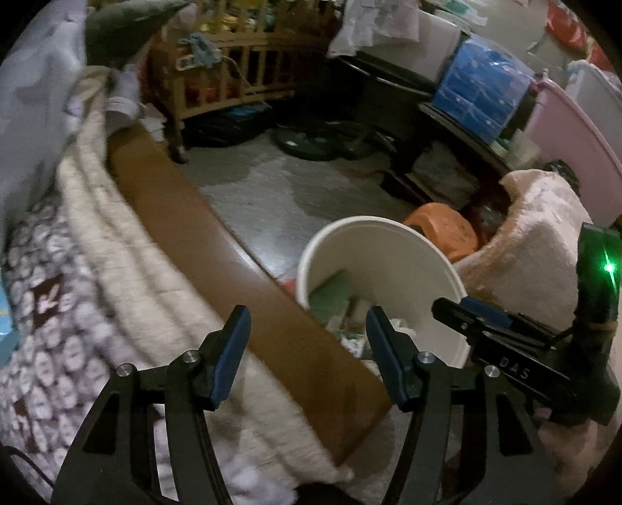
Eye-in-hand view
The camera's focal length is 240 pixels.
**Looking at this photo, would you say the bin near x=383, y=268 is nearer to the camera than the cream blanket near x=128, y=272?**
no

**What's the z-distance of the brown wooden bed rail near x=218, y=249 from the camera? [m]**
0.182 m

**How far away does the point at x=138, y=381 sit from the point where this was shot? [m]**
0.060 m

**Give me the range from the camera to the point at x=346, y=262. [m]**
0.421 m

